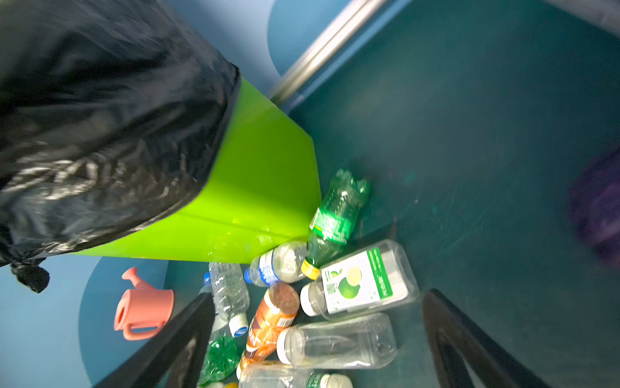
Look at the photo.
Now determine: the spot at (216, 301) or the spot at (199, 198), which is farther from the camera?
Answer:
the spot at (216, 301)
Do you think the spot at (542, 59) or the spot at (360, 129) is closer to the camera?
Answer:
the spot at (542, 59)
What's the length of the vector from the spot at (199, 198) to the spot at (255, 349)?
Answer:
0.253 metres
